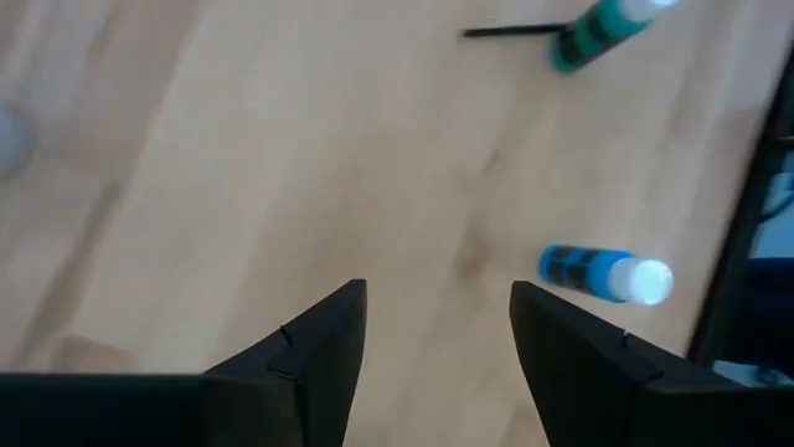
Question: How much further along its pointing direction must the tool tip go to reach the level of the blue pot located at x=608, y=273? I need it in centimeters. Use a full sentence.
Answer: Only counting the approach direction, the blue pot located at x=608, y=273 is forward of the fingertip plane by 12.8 centimeters.

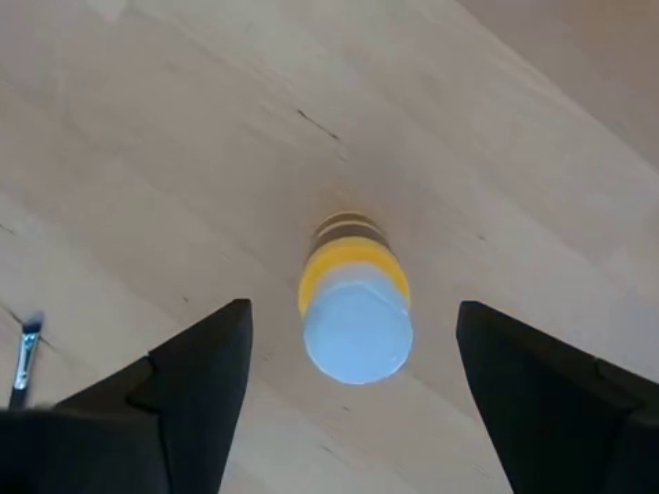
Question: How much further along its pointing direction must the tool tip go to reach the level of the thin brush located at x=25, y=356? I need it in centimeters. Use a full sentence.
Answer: Only counting the approach direction, the thin brush located at x=25, y=356 is forward of the fingertip plane by 9.1 centimeters.

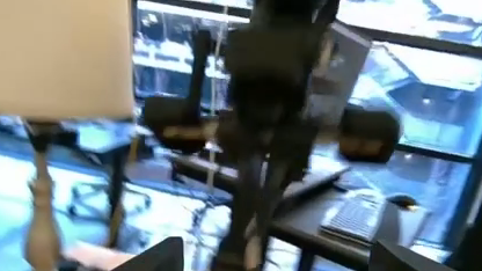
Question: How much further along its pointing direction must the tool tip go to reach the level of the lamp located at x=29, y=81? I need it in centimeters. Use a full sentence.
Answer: Only counting the approach direction, the lamp located at x=29, y=81 is forward of the fingertip plane by 33.6 centimeters.

